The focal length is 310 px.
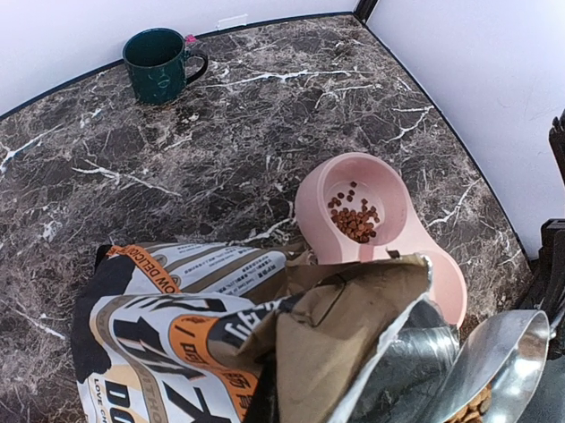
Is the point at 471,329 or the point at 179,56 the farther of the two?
the point at 471,329

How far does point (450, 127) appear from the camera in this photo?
0.552 m

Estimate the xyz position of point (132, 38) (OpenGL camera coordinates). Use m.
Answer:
(-0.210, 0.245, -0.352)

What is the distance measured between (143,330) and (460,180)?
1.826 ft

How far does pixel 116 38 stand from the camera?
416mm

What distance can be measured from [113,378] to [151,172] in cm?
29.0

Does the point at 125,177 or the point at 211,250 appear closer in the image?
the point at 211,250

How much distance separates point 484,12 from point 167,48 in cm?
57.4

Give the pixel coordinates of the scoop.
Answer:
[499, 354]

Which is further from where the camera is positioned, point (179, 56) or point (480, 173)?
point (480, 173)

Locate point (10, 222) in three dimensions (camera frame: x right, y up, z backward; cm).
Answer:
(-38.1, -1.5, -31.3)

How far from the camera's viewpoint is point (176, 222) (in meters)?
0.370

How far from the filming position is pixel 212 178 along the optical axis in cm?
40.0

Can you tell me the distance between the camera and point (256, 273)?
0.680 feet

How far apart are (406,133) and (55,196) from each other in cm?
56.8

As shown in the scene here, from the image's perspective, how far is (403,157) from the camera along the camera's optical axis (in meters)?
0.485

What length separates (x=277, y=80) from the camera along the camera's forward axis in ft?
1.589

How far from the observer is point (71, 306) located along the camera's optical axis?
30.3cm

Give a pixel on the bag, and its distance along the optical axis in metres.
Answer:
(222, 327), 0.098 metres
